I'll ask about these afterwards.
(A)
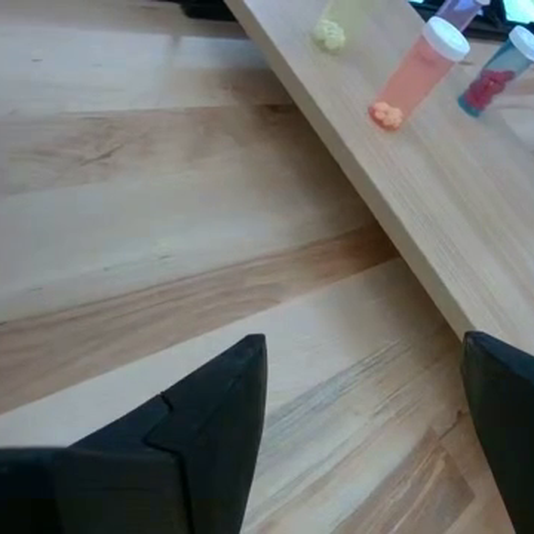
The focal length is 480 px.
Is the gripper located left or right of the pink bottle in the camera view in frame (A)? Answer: left
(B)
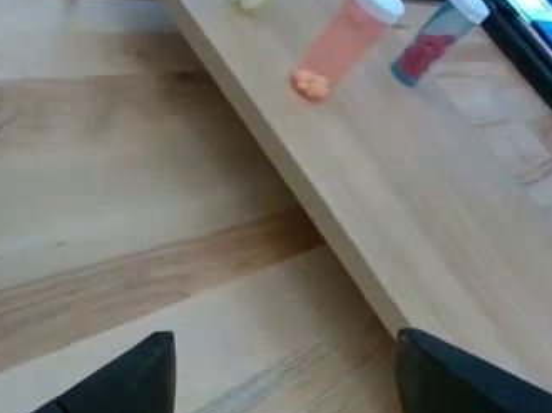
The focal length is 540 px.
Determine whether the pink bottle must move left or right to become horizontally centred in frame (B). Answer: left
